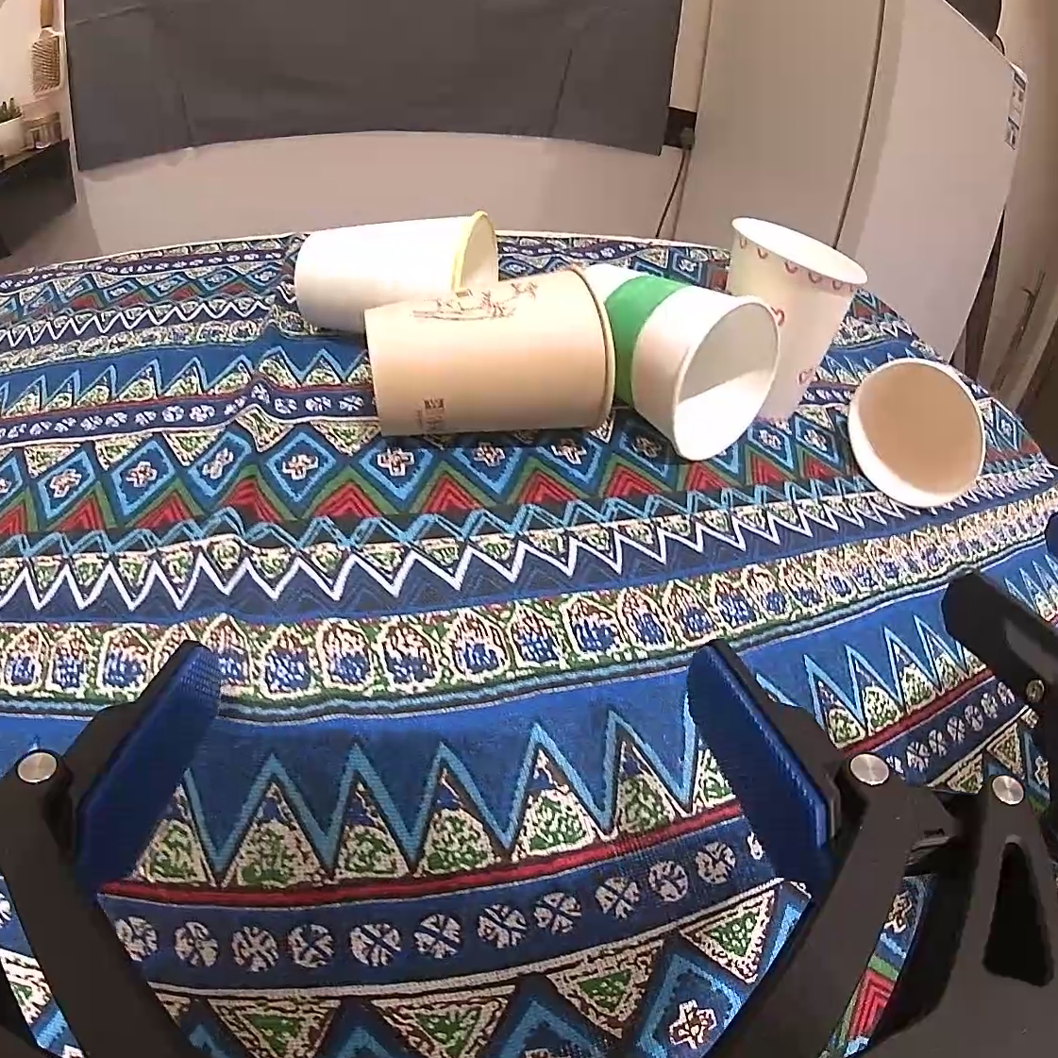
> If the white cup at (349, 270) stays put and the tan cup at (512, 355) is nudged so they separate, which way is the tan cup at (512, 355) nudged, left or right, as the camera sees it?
right
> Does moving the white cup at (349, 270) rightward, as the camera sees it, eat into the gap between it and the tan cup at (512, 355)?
yes
